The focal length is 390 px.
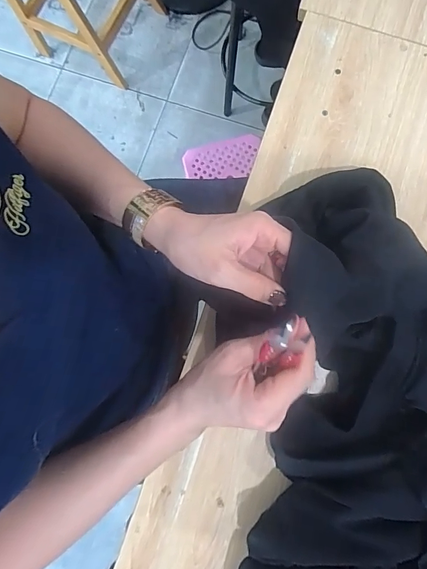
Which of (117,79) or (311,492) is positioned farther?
(117,79)

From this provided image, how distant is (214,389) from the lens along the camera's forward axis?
0.976 feet

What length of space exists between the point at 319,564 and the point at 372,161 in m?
0.463

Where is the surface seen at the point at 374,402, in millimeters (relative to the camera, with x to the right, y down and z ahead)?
(182, 125, 421)

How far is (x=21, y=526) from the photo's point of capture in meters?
0.343

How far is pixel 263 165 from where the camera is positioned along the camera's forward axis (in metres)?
0.511

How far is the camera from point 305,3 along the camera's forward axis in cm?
49.3

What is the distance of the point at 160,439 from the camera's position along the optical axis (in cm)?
33.0

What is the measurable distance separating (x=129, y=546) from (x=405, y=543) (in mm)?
307

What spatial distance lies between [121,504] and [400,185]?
4.145 ft

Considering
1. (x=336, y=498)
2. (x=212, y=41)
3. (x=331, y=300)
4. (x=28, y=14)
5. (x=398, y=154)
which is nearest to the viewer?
(x=331, y=300)

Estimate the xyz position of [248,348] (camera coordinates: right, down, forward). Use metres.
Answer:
(0.030, 0.044, 0.300)

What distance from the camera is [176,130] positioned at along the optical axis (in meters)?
1.319

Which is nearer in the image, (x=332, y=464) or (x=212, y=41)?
(x=332, y=464)

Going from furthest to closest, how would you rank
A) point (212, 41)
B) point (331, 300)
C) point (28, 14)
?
point (212, 41) → point (28, 14) → point (331, 300)

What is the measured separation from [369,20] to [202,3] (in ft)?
3.418

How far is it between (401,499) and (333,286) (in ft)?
0.795

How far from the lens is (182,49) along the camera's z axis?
1302 millimetres

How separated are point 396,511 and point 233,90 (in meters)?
1.156

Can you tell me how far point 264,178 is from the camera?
51.3 centimetres

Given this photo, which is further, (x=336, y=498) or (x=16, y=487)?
(x=336, y=498)

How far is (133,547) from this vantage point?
514 mm

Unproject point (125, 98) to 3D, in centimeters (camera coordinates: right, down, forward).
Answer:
(-29.3, -66.7, 134.7)
